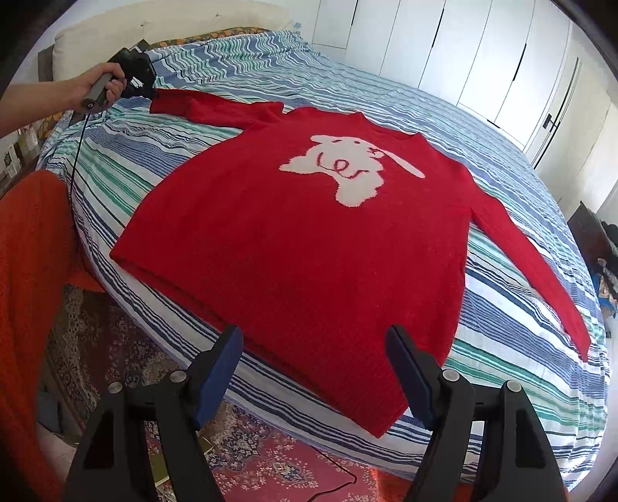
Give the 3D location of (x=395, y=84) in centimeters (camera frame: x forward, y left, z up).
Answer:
(102.8, -48.0, 104.5)

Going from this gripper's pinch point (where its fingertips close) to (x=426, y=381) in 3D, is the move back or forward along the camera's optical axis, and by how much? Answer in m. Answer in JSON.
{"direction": "back", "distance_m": 0.060}

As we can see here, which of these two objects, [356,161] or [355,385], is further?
[356,161]

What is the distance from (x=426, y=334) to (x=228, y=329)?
5.22 inches

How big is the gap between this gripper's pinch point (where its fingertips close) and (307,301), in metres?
0.034

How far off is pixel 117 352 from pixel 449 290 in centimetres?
80.4

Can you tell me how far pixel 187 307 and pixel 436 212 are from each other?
28.0 centimetres

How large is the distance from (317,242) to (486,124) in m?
1.708

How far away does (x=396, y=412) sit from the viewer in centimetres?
11.6

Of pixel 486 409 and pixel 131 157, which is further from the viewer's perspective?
pixel 131 157

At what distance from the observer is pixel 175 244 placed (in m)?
0.178

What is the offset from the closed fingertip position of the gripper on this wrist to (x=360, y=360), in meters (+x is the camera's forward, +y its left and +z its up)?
(0.009, -0.028, -0.024)

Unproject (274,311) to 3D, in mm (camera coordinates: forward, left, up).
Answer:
(154, 26, -31)

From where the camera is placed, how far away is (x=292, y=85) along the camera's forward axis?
1.982 feet

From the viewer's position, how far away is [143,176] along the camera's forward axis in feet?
0.771

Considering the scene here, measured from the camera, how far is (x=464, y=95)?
1.417 m

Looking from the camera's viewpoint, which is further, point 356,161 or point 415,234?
point 356,161

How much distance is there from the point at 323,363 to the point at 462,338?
0.116 metres

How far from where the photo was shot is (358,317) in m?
0.156

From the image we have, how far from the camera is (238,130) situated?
34.2 cm

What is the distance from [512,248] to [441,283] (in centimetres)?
19.8

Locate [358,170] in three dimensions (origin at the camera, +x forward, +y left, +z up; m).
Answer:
(0.292, -0.060, 0.123)

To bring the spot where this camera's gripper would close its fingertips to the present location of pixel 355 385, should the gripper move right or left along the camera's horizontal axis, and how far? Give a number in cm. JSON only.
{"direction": "right", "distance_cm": 2.5}

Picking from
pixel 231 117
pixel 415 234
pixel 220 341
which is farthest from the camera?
pixel 231 117

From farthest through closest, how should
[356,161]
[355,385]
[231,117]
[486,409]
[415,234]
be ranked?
[231,117]
[356,161]
[415,234]
[355,385]
[486,409]

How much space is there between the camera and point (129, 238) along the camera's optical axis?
0.178 metres

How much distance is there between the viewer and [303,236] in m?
0.193
